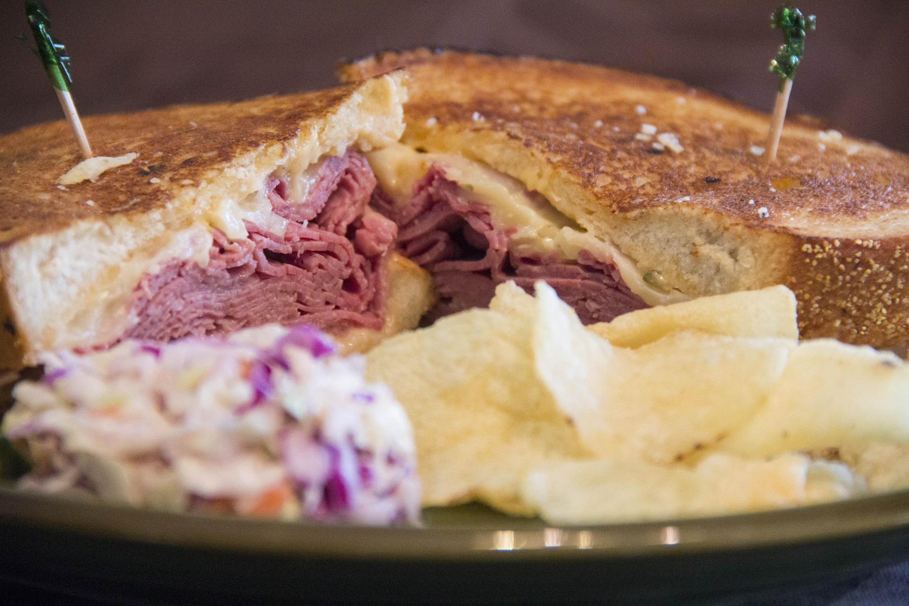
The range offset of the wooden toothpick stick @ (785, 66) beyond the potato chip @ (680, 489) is 7.6 cm.
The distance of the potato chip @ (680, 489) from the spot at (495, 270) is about 10.0 cm.
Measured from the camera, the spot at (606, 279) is 24.5 cm away.
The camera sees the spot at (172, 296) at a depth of 22.0 cm.
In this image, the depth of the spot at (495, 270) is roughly 26.2 cm.
